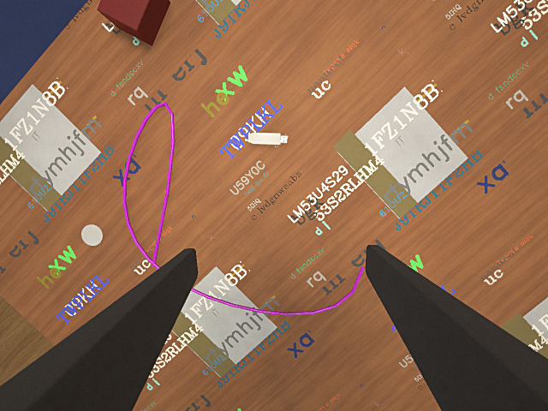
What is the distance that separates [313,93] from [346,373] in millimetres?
312

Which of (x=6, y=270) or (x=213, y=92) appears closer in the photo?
(x=213, y=92)

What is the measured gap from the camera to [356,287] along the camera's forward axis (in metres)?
0.292

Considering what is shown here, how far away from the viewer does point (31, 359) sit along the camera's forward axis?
45.85 inches

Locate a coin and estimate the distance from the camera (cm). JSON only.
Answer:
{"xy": [92, 235], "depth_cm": 29.3}

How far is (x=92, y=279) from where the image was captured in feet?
0.987

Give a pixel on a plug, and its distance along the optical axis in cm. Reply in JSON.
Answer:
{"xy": [267, 139], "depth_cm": 27.0}

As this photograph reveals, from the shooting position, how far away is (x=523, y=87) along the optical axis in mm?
263

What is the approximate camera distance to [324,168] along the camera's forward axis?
27.8 cm

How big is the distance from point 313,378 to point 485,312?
20.5 cm

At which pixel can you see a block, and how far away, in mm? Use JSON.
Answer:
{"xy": [136, 16], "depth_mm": 239}

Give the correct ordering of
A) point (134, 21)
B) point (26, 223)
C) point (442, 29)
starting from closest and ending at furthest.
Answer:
point (134, 21) < point (442, 29) < point (26, 223)

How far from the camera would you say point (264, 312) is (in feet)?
0.969

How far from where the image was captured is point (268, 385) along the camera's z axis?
1.013ft

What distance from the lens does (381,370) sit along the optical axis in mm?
302

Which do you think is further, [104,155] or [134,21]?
[104,155]

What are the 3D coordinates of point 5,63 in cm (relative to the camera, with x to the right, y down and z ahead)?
(-49.5, -26.1, 48.8)

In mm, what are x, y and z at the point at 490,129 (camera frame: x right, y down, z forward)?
(219, -77, 268)

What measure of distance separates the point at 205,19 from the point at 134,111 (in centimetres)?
11.8

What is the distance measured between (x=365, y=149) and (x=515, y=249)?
7.63 inches
